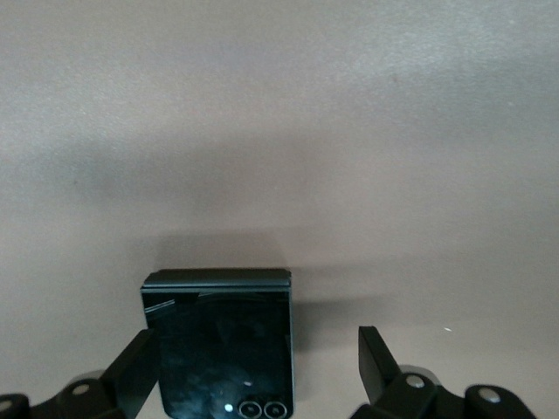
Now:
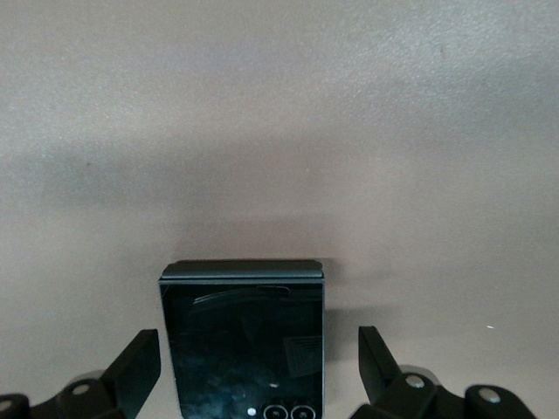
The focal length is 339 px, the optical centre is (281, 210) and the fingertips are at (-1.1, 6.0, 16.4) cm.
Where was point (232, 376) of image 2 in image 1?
[210, 375]
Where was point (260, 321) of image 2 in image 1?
[234, 325]
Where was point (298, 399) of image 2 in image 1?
[270, 396]
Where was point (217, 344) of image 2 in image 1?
[194, 346]
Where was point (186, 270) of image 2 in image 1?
[166, 278]
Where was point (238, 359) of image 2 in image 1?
[214, 359]
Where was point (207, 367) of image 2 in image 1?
[186, 368]
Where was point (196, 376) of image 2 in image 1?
[177, 376]
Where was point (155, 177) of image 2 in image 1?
[145, 179]
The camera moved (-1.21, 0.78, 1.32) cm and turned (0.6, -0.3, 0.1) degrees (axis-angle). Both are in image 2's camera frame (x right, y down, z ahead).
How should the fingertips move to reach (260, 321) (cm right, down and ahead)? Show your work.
Match in image 1: (234, 325)
Lens distortion: small
Without the rotation = (234, 325) rotated by (-0.6, 0.3, -0.1) degrees = (236, 329)
Shift in x = 236 - 260 = -24 px
Pixels from centre = 236 - 281 = -45 px
Depth = (focal length * move right - pixels from centre * move ahead) / shift = (339 * (-1.21) - (-45) * 1.32) / (-24) = (-410.19 - (-59.4)) / (-24) = -350.79 / (-24) = 14.6 cm
Right of the camera = (x - centre x) * depth / focal length = (260 - 281) * 14.6 / 339 = -0.9 cm
Down from the camera = (y - centre y) * depth / focal length = (321 - 210) * 14.6 / 339 = 4.8 cm
From the fingertips = (right, down, depth) - fingertips = (-0.9, 4.8, 14.6) - (-1.1, 6.0, 16.4) = (0.2, -1.2, -1.8) cm
Between the fingers? maybe
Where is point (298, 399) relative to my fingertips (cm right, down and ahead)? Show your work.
Match in image 1: (270, 396)
Lens distortion: small
Without the rotation = (270, 396) rotated by (-0.6, 0.3, -0.1) degrees = (272, 401)
Shift in x = 272 - 298 = -26 px
Pixels from centre = 272 - 281 = -9 px
Depth = (focal length * move right - pixels from centre * move ahead) / shift = (339 * (-1.21) - (-9) * 1.32) / (-26) = (-410.19 - (-11.88)) / (-26) = -398.31 / (-26) = 15.3 cm
Right of the camera = (x - centre x) * depth / focal length = (298 - 281) * 15.3 / 339 = 0.8 cm
Down from the camera = (y - centre y) * depth / focal length = (399 - 210) * 15.3 / 339 = 8.5 cm
From the fingertips = (right, down, depth) - fingertips = (0.8, 8.5, 15.3) - (-1.1, 6.0, 16.4) = (1.9, 2.5, -1.1) cm
Between the fingers? no
